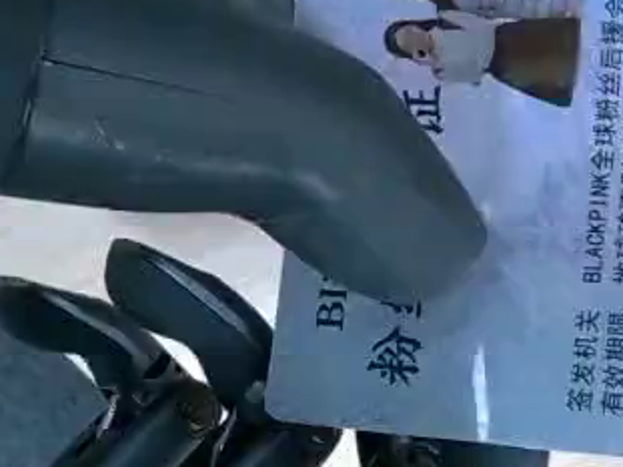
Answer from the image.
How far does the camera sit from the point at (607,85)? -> 130 mm.
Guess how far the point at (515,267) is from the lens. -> 135 mm.
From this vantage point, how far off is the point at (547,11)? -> 132 mm.
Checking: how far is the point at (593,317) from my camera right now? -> 132 mm.
